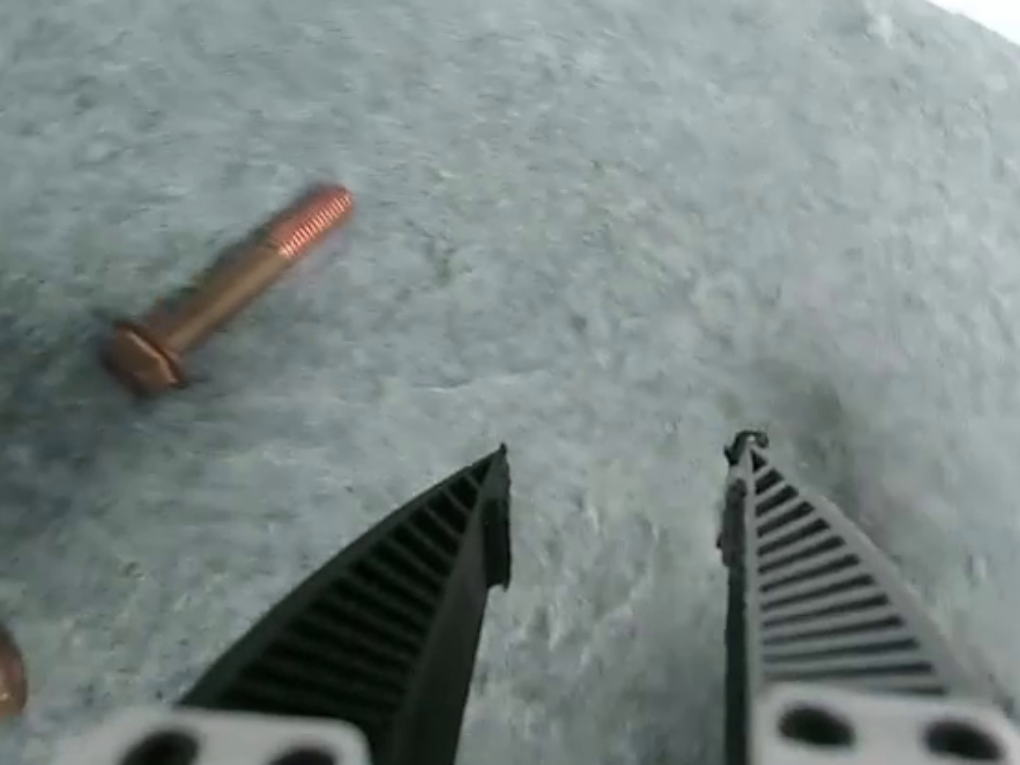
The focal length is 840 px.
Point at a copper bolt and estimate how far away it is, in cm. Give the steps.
Location: (227, 288)
Edge pixels: (115, 376), (352, 213)
Apparent span = √((352 - 115)² + (376 - 213)²) = 288 px
Physical span ≈ 7.3 cm
Distance from the camera = focal length × physical span / apparent span = 840 × 7.3 / 288 = 21.3 cm
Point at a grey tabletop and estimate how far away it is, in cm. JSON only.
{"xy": [747, 162], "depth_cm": 29.8}
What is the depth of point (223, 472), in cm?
19.4
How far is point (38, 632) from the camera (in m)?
0.17
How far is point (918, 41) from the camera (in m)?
0.36
